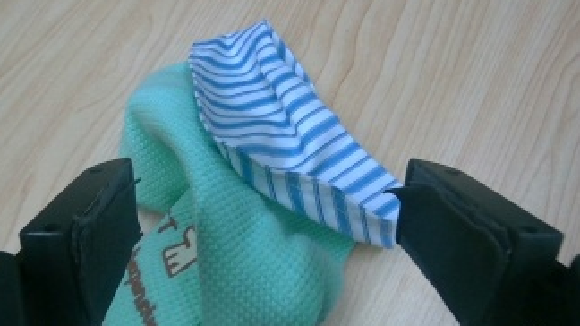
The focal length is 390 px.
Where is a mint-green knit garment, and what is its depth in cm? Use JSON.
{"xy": [228, 292], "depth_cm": 12.4}
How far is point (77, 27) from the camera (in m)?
0.245
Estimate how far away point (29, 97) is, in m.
0.231
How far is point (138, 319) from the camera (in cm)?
14.3
